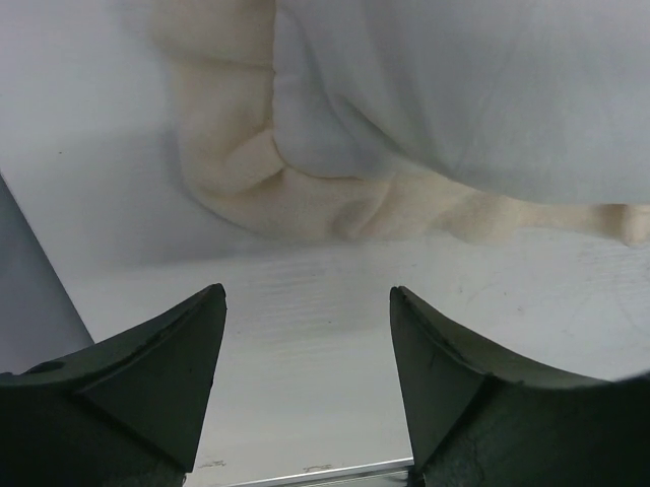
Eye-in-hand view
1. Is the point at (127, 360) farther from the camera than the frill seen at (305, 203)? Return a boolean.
False
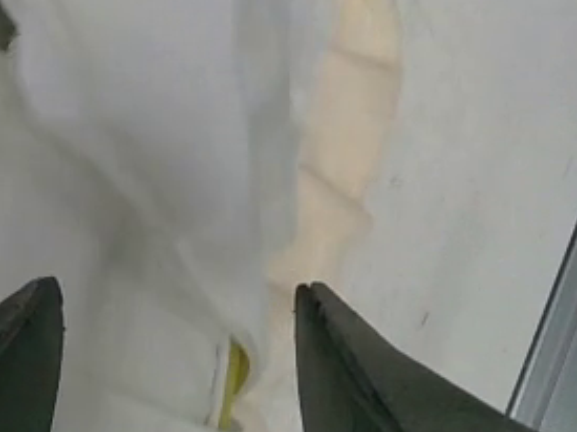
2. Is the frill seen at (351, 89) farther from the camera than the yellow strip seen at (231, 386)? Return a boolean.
True
